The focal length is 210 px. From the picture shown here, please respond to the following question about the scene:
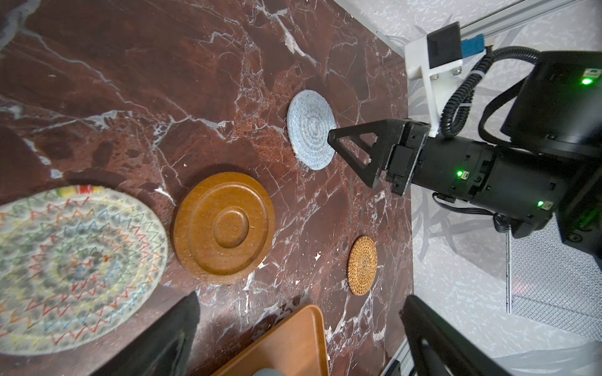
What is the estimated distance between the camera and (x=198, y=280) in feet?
0.69

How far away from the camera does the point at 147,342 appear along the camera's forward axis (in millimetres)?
66

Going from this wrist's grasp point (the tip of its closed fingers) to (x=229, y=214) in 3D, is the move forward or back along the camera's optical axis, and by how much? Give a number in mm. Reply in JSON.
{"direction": "forward", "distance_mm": 131}

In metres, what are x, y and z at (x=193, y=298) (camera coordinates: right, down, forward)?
(-0.046, 0.045, 0.092)

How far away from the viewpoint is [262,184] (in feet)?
0.85

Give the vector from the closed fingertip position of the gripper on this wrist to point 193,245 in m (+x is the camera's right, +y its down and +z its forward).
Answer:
(-0.099, 0.000, 0.104)

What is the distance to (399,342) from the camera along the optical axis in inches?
21.46

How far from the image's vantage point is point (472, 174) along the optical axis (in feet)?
0.62

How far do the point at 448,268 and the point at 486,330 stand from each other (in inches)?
6.34

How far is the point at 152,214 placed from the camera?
0.580 feet

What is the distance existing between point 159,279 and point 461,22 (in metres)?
0.76

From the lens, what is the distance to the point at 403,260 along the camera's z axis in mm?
568

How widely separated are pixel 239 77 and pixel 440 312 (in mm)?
796

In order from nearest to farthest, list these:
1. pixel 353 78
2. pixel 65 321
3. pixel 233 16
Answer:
pixel 65 321
pixel 233 16
pixel 353 78

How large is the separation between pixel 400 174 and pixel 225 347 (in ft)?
0.81

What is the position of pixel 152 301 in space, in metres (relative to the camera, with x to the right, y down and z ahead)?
(-0.128, 0.093, 0.183)

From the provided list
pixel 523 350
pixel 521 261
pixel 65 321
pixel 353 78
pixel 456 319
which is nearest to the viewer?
pixel 65 321

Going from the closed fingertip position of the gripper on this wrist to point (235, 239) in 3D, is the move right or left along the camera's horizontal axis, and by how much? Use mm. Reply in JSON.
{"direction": "left", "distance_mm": 70}

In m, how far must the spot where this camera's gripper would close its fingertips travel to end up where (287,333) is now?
0.23

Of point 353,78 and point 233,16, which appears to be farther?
point 353,78

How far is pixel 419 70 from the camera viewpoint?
199 millimetres

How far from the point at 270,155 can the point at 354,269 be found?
25.7 cm

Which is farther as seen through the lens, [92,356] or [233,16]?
[233,16]

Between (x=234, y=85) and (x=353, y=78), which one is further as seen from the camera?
(x=353, y=78)

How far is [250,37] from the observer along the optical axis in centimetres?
25.0

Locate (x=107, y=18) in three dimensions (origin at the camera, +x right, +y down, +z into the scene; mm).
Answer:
(-149, -122, 163)

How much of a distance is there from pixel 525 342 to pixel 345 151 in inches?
27.19
